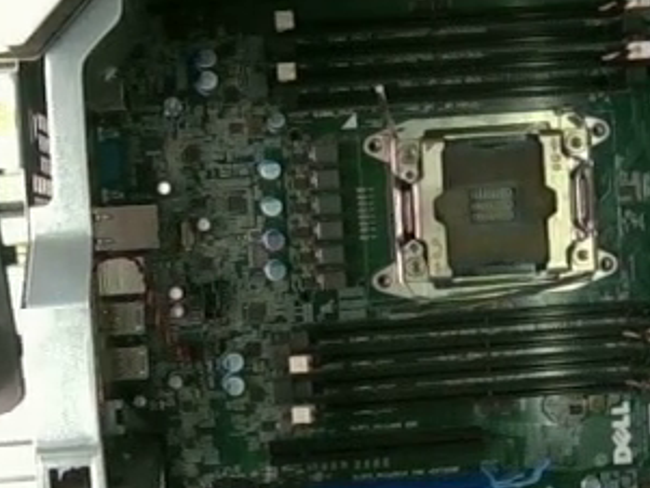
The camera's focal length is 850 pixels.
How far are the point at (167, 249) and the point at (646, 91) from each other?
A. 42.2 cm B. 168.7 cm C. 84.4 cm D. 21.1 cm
D. 21.1 cm

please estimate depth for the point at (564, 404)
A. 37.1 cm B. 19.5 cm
A. 37.1 cm

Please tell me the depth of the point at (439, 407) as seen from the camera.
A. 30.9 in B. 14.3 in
B. 14.3 in

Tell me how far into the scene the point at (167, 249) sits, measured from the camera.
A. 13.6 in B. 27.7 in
A. 13.6 in

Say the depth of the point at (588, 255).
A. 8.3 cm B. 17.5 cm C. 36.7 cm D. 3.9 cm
C. 36.7 cm

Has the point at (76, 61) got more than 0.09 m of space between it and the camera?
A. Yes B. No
A. Yes

